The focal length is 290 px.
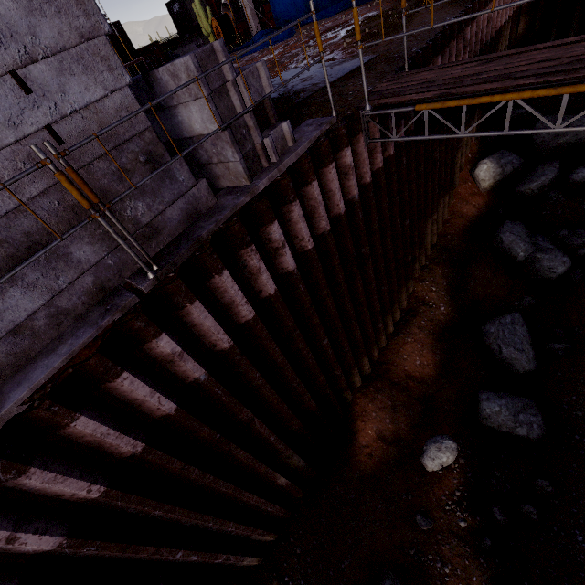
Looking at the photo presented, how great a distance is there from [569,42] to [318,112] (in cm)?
344

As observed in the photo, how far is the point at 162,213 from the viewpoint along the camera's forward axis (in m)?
3.47

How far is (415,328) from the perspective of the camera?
8680mm

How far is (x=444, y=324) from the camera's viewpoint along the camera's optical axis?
883cm

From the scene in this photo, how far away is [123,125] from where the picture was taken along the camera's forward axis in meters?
2.95

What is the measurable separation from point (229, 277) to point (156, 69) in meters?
2.50

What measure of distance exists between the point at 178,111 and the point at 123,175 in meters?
1.24

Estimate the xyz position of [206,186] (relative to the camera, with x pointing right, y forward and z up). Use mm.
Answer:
(-1125, 3809, 1375)

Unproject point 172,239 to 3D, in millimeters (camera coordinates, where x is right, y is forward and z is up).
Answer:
(-1498, 3646, 667)

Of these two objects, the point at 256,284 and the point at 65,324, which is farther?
the point at 256,284

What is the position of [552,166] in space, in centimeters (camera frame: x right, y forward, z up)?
(798, 898, 386)

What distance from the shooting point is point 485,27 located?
26.7ft

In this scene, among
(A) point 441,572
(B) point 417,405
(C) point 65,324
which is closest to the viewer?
(C) point 65,324

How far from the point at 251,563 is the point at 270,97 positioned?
8595mm

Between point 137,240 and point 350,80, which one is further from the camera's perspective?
point 350,80

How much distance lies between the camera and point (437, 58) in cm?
639

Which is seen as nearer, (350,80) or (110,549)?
(110,549)

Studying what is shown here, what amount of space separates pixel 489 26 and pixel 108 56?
1075cm

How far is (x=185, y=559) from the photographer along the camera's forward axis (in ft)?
14.6

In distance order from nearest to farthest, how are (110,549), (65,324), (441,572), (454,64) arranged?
(65,324) → (110,549) → (454,64) → (441,572)

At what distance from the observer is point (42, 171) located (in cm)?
258

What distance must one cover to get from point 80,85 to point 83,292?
1.94 m

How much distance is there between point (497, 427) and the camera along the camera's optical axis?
6816 millimetres
